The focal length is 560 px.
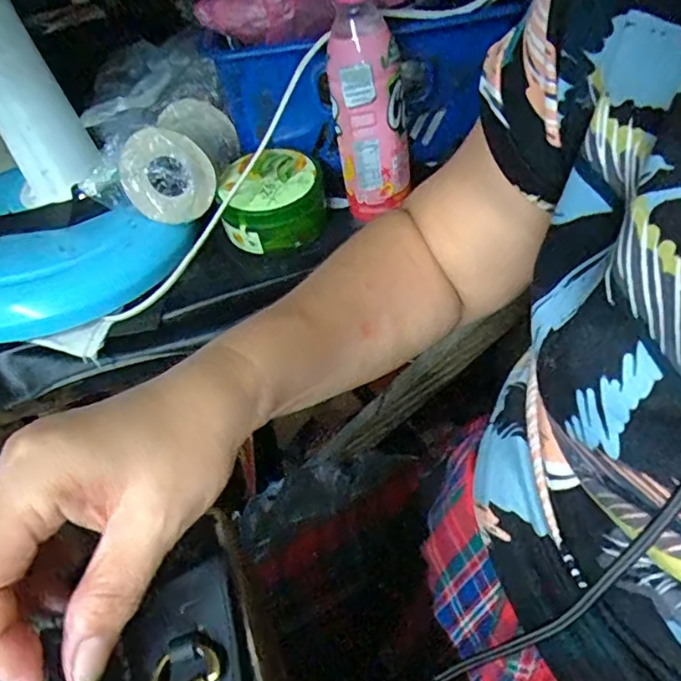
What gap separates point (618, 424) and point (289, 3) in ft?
1.584

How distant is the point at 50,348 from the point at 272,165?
26.4 centimetres

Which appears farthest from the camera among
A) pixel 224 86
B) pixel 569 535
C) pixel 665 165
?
pixel 224 86

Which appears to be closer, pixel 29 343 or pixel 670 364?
pixel 670 364

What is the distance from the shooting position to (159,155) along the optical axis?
0.510m

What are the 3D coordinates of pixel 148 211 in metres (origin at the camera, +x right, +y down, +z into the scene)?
(-0.182, -0.122, 0.534)

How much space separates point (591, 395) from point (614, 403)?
10mm

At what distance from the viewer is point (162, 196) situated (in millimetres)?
528

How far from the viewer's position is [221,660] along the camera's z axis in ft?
0.656

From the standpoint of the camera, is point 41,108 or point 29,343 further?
point 41,108

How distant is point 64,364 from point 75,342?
2.3cm

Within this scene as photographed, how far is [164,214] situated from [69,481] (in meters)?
0.397

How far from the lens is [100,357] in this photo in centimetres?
50.8

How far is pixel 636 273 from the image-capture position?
20.0 centimetres

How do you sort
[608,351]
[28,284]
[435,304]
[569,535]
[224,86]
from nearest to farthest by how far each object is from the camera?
1. [608,351]
2. [569,535]
3. [435,304]
4. [28,284]
5. [224,86]

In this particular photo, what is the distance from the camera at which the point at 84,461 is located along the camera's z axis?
0.181 m

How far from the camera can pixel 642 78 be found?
193 millimetres

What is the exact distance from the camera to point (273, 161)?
546 mm

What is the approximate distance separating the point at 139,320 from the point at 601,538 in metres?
0.406

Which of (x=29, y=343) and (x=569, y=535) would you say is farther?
(x=29, y=343)

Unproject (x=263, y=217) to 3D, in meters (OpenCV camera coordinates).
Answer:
(-0.069, -0.111, 0.510)

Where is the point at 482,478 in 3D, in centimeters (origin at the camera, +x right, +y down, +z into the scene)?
(7.7, 7.5, 30.6)

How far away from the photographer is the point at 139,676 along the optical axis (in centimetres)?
20.5
